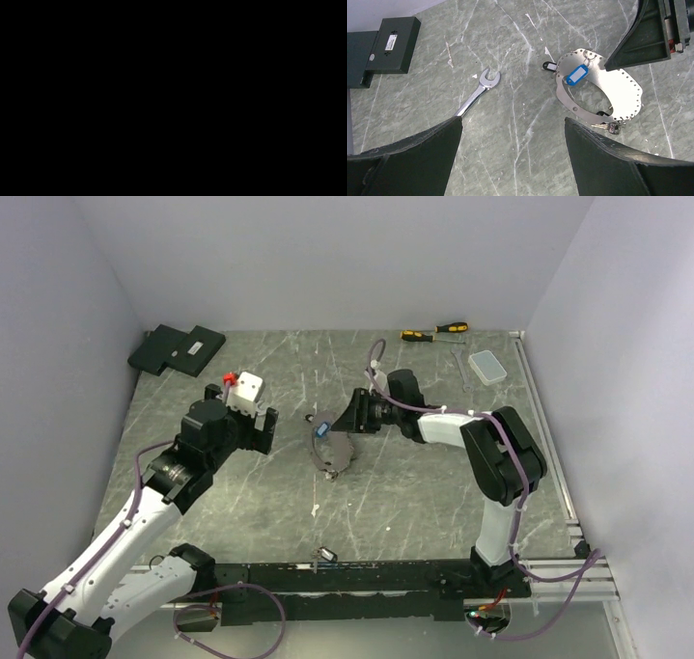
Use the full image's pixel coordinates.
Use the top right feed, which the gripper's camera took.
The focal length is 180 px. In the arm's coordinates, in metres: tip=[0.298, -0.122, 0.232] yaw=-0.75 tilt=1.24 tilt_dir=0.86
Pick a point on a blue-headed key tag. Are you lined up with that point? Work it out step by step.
Blue-headed key tag: pixel (576, 74)
Going straight down, the gripper lands at: (530, 145)
Offset right in the image ≈ 0.096 m
Offset up in the image ≈ 0.135 m
Image right, in the arm's axes = (cos(yaw), sin(yaw)) = (cos(-0.75), sin(-0.75)) = (0.732, -0.682)
Image up, in the arm's axes = (-sin(yaw), cos(yaw)) = (0.682, 0.732)
Move = offset right · image right + offset up · image up = 0.096 · (0.732, -0.682) + 0.135 · (0.682, 0.732) = (0.162, 0.033) m
Goal = tip + move = (0.298, -0.122) + (0.162, 0.033) = (0.460, -0.089) m
Distance to move = √(0.162² + 0.033²) = 0.165 m
Lined up (within 0.02 m)? 0.165 ≥ 0.02, so no
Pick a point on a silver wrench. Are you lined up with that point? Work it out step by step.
Silver wrench: pixel (478, 91)
Going straight down, the gripper lands at: (530, 145)
Offset right in the image ≈ -0.115 m
Offset up in the image ≈ 0.118 m
Image right, in the arm's axes = (cos(yaw), sin(yaw)) = (cos(-0.75), sin(-0.75)) = (0.732, -0.682)
Image up, in the arm's axes = (-sin(yaw), cos(yaw)) = (0.682, 0.732)
Move = offset right · image right + offset up · image up = -0.115 · (0.732, -0.682) + 0.118 · (0.682, 0.732) = (-0.004, 0.165) m
Goal = tip + move = (0.298, -0.122) + (-0.004, 0.165) = (0.294, 0.043) m
Distance to move = √((-0.004)² + 0.165²) = 0.165 m
Lined up (within 0.02 m)? 0.165 ≥ 0.02, so no
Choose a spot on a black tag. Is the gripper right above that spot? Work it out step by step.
Black tag: pixel (549, 65)
Going straight down, the gripper lands at: (530, 145)
Offset right in the image ≈ 0.044 m
Offset up in the image ≈ 0.171 m
Image right, in the arm's axes = (cos(yaw), sin(yaw)) = (cos(-0.75), sin(-0.75)) = (0.732, -0.682)
Image up, in the arm's axes = (-sin(yaw), cos(yaw)) = (0.682, 0.732)
Move = offset right · image right + offset up · image up = 0.044 · (0.732, -0.682) + 0.171 · (0.682, 0.732) = (0.149, 0.095) m
Goal = tip + move = (0.298, -0.122) + (0.149, 0.095) = (0.447, -0.027) m
Distance to move = √(0.149² + 0.095²) = 0.177 m
Lined up (within 0.02 m)? 0.177 ≥ 0.02, so no
